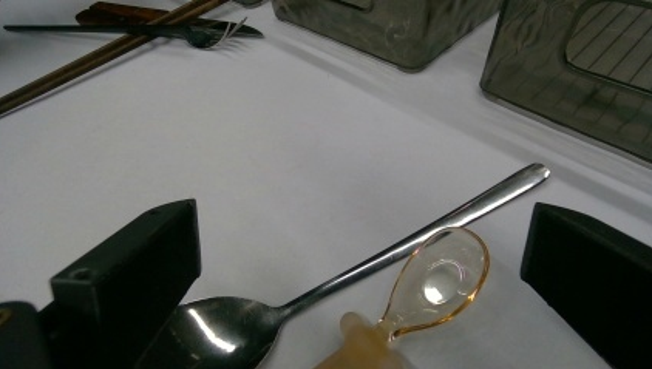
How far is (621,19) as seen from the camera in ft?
0.72

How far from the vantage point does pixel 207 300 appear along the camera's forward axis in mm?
127

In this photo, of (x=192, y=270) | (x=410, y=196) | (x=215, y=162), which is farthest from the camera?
(x=215, y=162)

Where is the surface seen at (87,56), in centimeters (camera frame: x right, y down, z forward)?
(-19.3, -10.4, 26.9)

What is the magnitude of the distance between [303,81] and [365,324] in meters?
0.16

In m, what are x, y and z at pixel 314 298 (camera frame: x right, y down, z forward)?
(-0.005, 0.045, 0.133)

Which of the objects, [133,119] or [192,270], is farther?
[133,119]

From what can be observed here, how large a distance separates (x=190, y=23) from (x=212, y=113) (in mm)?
128

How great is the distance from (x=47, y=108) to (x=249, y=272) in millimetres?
222

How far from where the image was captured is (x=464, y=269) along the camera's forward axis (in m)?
0.13

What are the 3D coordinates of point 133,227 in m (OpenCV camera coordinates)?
(-0.043, 0.010, 0.074)

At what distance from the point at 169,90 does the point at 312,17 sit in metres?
0.12

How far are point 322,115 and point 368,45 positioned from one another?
0.216 ft

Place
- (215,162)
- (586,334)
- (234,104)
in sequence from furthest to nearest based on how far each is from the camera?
1. (234,104)
2. (215,162)
3. (586,334)

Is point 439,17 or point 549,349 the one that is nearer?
point 549,349

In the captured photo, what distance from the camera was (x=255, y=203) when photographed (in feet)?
0.55

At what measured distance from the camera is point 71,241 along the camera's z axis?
0.17 meters

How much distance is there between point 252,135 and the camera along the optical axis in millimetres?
198

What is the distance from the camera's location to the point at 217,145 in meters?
0.20

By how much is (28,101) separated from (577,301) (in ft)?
1.13

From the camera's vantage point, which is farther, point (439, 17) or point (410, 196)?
point (439, 17)

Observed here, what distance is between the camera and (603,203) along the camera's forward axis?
14.2 centimetres

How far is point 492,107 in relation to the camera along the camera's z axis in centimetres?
18.6
